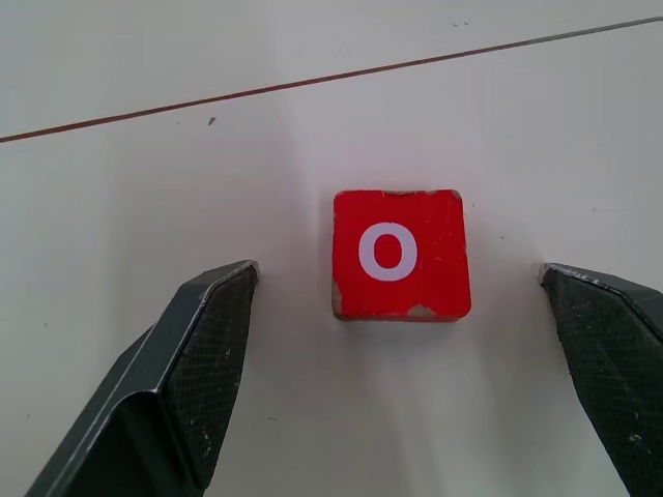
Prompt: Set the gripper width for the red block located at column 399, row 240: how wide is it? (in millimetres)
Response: Maybe 31mm.

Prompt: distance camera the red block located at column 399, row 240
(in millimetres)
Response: I'd say 96mm.

